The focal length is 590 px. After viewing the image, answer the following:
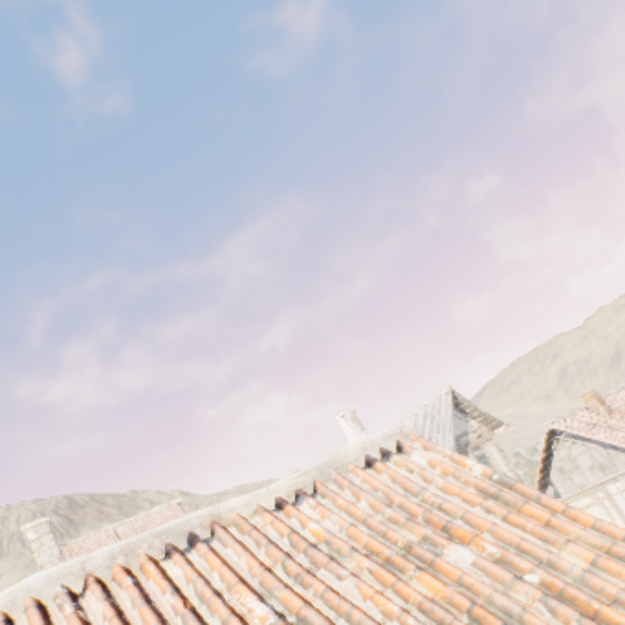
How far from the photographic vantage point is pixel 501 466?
28749 mm

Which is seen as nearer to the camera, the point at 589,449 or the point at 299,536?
the point at 299,536

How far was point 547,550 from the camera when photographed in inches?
142

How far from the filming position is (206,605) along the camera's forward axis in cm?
334

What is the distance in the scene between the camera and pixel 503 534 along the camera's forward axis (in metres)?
3.81

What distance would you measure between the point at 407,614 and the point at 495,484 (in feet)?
5.42

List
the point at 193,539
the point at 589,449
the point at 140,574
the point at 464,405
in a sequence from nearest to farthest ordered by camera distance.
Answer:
1. the point at 140,574
2. the point at 193,539
3. the point at 589,449
4. the point at 464,405

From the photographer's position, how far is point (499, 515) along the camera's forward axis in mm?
4023

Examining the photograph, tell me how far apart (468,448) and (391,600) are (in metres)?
26.5

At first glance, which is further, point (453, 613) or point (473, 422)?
point (473, 422)

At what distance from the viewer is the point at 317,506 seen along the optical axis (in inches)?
168

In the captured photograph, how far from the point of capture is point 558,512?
4038 millimetres

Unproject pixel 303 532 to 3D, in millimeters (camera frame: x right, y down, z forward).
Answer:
(-70, 1623, 4032)

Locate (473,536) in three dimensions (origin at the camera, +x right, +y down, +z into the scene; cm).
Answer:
(109, 154, 379)

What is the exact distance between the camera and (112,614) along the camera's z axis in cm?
324

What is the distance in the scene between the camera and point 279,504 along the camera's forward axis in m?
4.36

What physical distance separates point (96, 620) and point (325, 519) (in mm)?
1705

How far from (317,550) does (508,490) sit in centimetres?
162

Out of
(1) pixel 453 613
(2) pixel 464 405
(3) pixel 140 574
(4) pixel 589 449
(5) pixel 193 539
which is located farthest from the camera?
(2) pixel 464 405

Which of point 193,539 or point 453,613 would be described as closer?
point 453,613

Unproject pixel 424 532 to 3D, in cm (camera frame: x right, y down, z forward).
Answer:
(77, 154, 386)

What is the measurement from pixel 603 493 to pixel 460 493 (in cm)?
2172

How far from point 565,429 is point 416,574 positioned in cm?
2129
